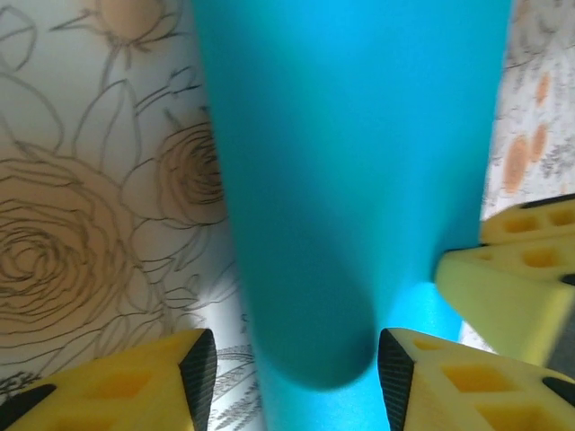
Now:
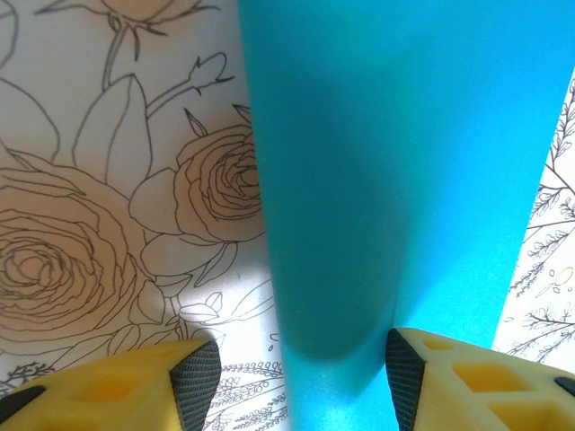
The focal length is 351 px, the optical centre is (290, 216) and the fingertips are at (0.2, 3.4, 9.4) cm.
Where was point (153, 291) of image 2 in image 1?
[139, 277]
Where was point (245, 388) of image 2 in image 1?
[224, 377]
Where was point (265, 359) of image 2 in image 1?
[239, 342]
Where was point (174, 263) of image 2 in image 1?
[158, 247]
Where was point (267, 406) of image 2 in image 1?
[244, 396]
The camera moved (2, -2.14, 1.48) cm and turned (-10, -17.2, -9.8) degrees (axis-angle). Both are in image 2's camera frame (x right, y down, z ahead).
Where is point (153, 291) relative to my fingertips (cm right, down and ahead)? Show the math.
Match in image 1: (139, 277)
Lens distortion: small
With the camera's turn undone = (139, 277) rotated by (10, 17.2, 9.8) degrees = (251, 197)
Shift in x = 251 − 153 = 98 px
Pixels from centre = 251 − 290 = -39 px
Depth = (focal length × move right − pixels from centre × move ahead) ÷ shift = (351 × 2 − (-39) × 1.48) ÷ 98 = (702 − (-57.72)) ÷ 98 = 759.72 ÷ 98 = 7.8 cm
Right of the camera = (x − centre x) × depth ÷ focal length = (153 − 290) × 7.8 ÷ 351 = -3.0 cm
Down from the camera = (y − centre y) × depth ÷ focal length = (291 − 216) × 7.8 ÷ 351 = 1.7 cm
Offset = (right, down, depth) − fingertips = (-3.0, 1.7, 7.8) − (0.2, 3.4, 9.4) = (-3.2, -1.7, -1.6) cm
Between the fingers? no
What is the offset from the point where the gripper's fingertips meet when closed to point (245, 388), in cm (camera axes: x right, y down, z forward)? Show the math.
Match in image 1: (224, 377)
Lens distortion: small
With the camera's turn undone = (224, 377) rotated by (10, 17.2, 9.8) degrees = (311, 302)
Shift in y = 302 − 388 = -86 px
Pixels from centre = 302 − 216 = 86 px
Depth = (focal length × move down − pixels from centre × move ahead) ÷ shift = (351 × (-2.14) − 86 × 1.48) ÷ (-86) = (-751.14 − 127.28) ÷ (-86) = -878.42 ÷ (-86) = 10.2 cm
Right of the camera = (x − centre x) × depth ÷ focal length = (245 − 290) × 10.2 ÷ 351 = -1.3 cm
Down from the camera = (y − centre y) × depth ÷ focal length = (388 − 216) × 10.2 ÷ 351 = 5.0 cm
Offset = (right, down, depth) − fingertips = (-1.3, 5.0, 10.2) − (0.2, 3.4, 9.4) = (-1.5, 1.6, 0.8) cm
Between the fingers? maybe
